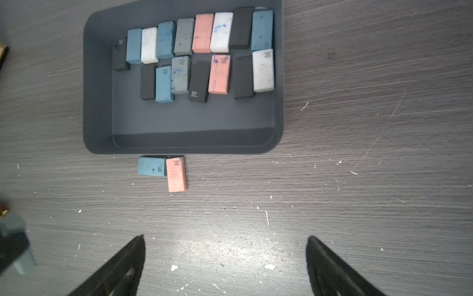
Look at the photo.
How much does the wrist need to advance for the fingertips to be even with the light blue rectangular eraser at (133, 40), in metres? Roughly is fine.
The light blue rectangular eraser at (133, 40): 0.23 metres.

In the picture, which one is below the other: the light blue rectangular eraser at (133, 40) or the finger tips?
The finger tips appear below the light blue rectangular eraser at (133, 40) in the picture.

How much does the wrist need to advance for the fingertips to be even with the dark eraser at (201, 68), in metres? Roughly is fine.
The dark eraser at (201, 68): 0.18 metres.

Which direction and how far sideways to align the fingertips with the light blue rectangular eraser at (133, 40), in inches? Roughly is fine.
About 6 inches to the left.

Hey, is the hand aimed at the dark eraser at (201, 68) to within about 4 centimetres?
No.

